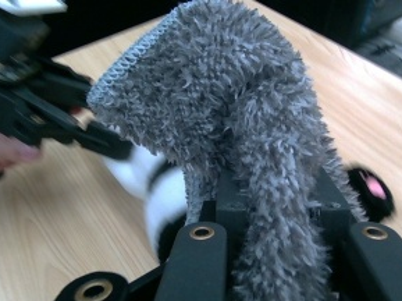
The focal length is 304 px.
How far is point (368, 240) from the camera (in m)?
0.069
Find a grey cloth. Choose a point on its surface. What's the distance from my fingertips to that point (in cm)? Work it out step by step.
Where the fingertips would meet: pixel (269, 184), depth ≈ 11.2 cm
Grey cloth: pixel (230, 110), depth ≈ 9.7 cm
Ahead = object depth - fingertip depth = 9.7 - 11.2 = -1.5 cm
Right of the fingertips ≈ -1.4 cm
Down from the fingertips ≈ -2.5 cm
Distance = √(ahead² + right² + down²) = √((-1.5)² + (-1.4)² + (-2.5)²) = 3.2 cm
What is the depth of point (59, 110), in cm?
21.6
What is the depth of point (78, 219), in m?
0.293
